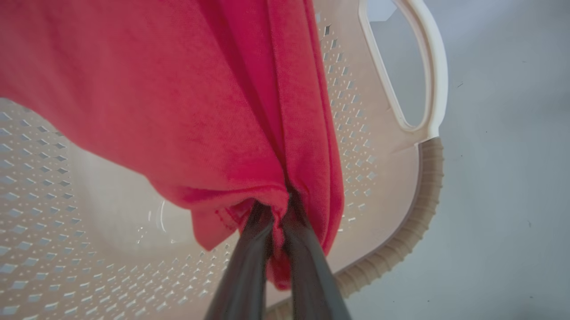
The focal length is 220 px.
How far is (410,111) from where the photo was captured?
31.0cm

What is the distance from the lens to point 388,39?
314 millimetres

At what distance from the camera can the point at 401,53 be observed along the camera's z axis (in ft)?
1.048
